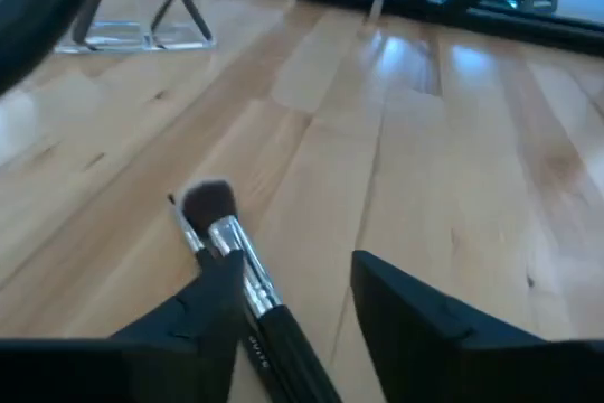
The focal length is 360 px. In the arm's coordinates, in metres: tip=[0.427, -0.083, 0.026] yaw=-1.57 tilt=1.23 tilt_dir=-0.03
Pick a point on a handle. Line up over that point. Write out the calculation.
Handle: at (299, 367)
Where the gripper would land: (292, 309)
Gap right in the picture ≈ 0.001 m
Gap up in the picture ≈ -0.019 m
Picture right, in the arm's axes = (cos(yaw), sin(yaw)) = (cos(-1.57), sin(-1.57)) = (0.001, -1.000)
Picture up, in the arm's axes = (-sin(yaw), cos(yaw)) = (1.000, 0.001)
Move = gap right * picture right + gap up * picture up = 0.001 * (0.001, -1.000) + (-0.019) * (1.000, 0.001) = (-0.019, -0.001) m
New position = tip + move = (0.427, -0.083) + (-0.019, -0.001) = (0.408, -0.084) m
Length of the move = sqrt((-0.019)^2 + (-0.001)^2) = 0.019 m
Already lined up (within 0.02 m)? 0.019 < 0.02, so yes
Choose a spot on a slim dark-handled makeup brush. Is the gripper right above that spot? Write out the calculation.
Slim dark-handled makeup brush: at (209, 200)
Where the gripper would land: (292, 309)
Gap right in the picture ≈ -0.034 m
Gap up in the picture ≈ 0.052 m
Picture right, in the arm's axes = (cos(yaw), sin(yaw)) = (cos(-1.57), sin(-1.57)) = (0.001, -1.000)
Picture up, in the arm's axes = (-sin(yaw), cos(yaw)) = (1.000, 0.001)
Move = gap right * picture right + gap up * picture up = -0.034 * (0.001, -1.000) + 0.052 * (1.000, 0.001) = (0.052, 0.034) m
New position = tip + move = (0.427, -0.083) + (0.052, 0.034) = (0.479, -0.049) m
Length of the move = sqrt(0.052^2 + 0.034^2) = 0.062 m
Lined up (within 0.02 m)? 0.062 >= 0.02, so no
